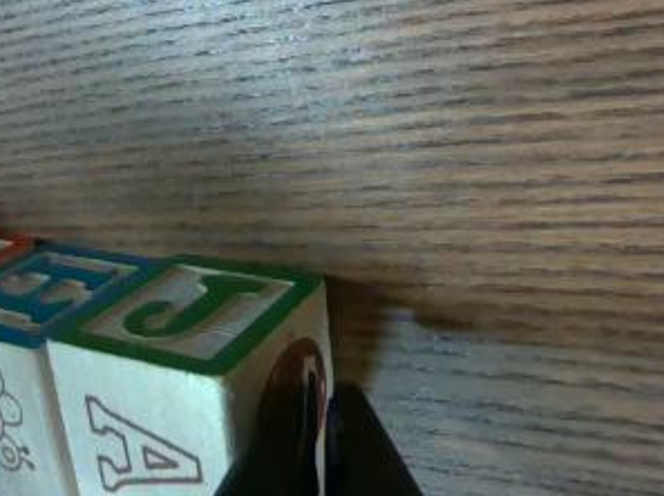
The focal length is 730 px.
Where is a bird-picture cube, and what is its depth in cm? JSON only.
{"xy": [171, 351], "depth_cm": 9.5}
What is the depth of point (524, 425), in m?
0.104
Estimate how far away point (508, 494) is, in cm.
10.9
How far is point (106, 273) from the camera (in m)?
0.122
